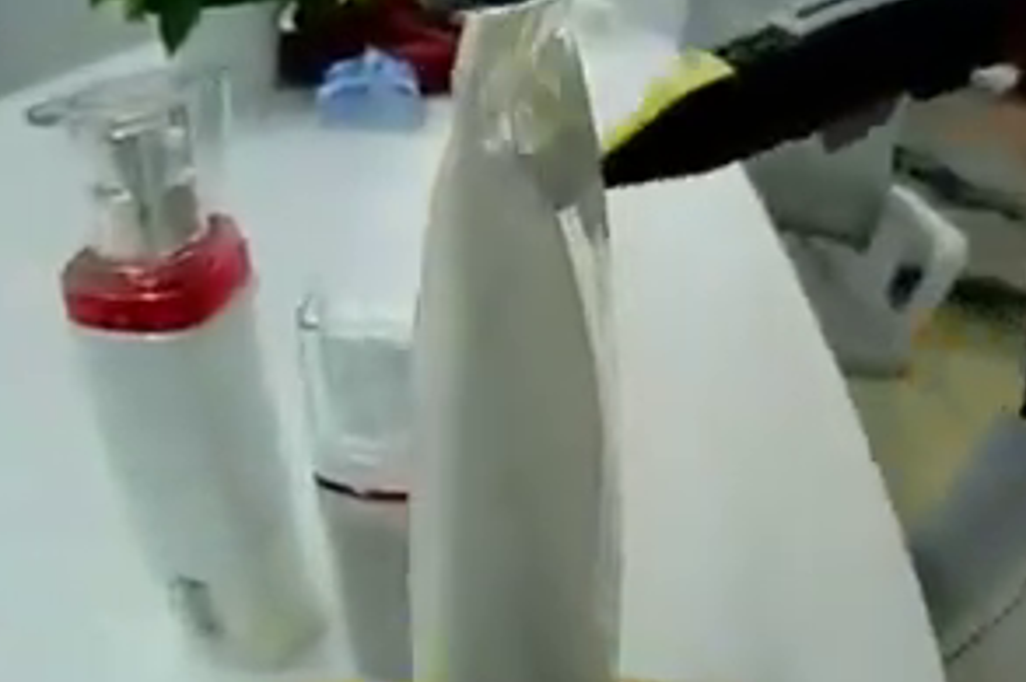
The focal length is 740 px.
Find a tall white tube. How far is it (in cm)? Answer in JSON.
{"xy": [516, 557], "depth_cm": 7.5}
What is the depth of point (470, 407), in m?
0.072
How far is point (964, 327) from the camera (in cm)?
201.8
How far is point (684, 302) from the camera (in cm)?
41.8
